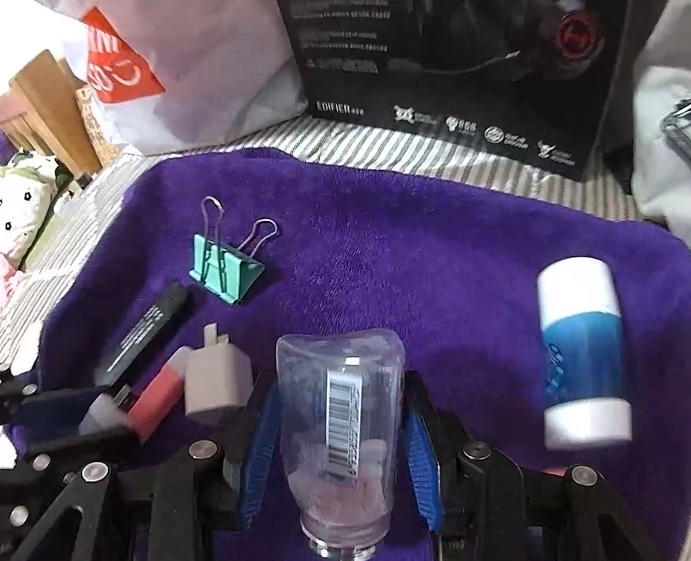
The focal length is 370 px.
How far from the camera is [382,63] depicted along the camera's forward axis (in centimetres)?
20.4

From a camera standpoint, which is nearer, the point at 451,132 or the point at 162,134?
the point at 451,132

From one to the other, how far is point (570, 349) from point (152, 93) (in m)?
0.283

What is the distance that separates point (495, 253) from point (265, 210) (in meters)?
0.132

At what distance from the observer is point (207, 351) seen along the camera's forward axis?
5.85 inches

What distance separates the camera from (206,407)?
0.136 metres

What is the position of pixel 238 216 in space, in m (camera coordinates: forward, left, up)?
(0.217, 0.066, 0.040)

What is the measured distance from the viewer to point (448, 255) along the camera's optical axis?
0.585 ft

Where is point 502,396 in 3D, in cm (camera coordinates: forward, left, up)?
(14.1, -6.7, -4.9)

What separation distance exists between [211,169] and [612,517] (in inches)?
9.72

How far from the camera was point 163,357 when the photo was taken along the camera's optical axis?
7.14 inches

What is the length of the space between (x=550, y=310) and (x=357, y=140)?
182 millimetres

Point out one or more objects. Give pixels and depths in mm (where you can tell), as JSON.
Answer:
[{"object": "clear bottle", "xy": [338, 436]}, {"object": "blue-and-white tube", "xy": [579, 352], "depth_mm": 115}]

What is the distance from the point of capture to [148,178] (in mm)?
222

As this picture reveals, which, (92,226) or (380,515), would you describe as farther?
(92,226)

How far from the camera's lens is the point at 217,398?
136 mm

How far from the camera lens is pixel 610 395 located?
10.1 cm

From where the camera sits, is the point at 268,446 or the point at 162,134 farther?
the point at 162,134
